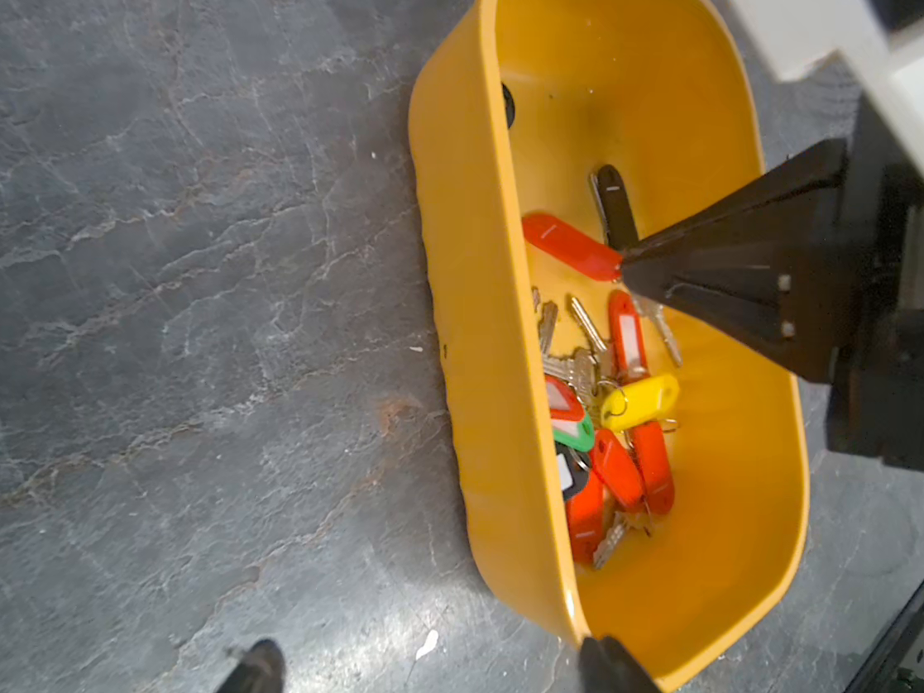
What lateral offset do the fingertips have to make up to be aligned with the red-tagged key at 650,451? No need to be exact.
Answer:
Right by 0.11 meters
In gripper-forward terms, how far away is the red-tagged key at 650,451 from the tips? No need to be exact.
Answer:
About 0.17 meters
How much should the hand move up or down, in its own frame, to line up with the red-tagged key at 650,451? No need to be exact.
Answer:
Down by 0.08 meters
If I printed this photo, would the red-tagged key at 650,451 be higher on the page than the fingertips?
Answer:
Yes
